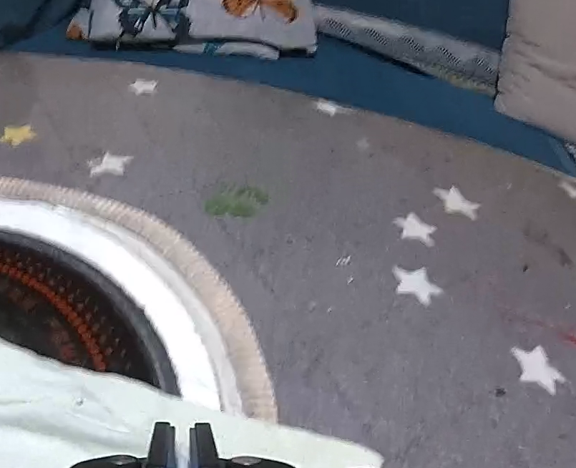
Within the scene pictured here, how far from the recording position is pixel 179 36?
1286 mm

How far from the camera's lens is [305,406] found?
18.5cm

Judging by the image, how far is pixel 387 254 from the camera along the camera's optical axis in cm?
26.2

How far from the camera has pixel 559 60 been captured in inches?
53.01

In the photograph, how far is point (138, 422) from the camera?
0.146 metres

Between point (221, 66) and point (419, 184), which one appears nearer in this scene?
point (419, 184)

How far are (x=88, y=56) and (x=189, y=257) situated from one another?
119.3 cm

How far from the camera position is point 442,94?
1421 millimetres

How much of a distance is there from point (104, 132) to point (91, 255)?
115mm

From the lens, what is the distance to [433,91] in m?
1.422

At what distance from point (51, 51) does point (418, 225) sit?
49.80 inches

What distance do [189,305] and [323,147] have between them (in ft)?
0.533

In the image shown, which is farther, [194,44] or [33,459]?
[194,44]

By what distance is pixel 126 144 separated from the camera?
0.306m

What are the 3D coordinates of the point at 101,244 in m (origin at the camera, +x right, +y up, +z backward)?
(-0.086, -0.004, -0.236)

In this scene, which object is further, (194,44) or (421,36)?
(421,36)

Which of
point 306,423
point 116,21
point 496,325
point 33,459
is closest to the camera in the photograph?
point 33,459

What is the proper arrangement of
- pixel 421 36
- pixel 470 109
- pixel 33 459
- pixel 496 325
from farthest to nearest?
pixel 421 36 > pixel 470 109 > pixel 496 325 > pixel 33 459

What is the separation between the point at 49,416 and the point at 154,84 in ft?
0.959

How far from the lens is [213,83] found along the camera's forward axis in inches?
15.55

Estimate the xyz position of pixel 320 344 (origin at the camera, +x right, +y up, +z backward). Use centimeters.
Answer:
(1.3, -4.3, -20.9)

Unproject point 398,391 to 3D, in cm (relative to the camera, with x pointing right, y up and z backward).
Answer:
(4.4, -5.9, -19.7)

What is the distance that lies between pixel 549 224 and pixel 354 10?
1.390 meters
